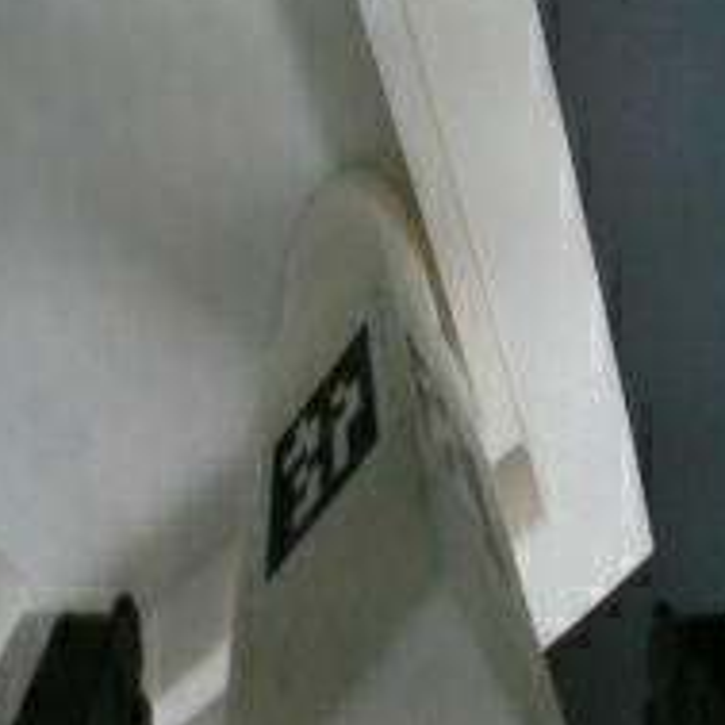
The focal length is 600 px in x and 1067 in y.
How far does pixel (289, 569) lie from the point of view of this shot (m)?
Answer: about 0.079 metres
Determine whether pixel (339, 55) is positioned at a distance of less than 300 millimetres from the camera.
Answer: yes
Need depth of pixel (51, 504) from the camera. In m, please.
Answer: about 0.157 metres
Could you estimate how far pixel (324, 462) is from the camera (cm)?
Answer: about 8.6 centimetres
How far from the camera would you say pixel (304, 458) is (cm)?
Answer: about 9.1 centimetres
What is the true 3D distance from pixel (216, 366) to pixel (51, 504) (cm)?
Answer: about 4.9 centimetres
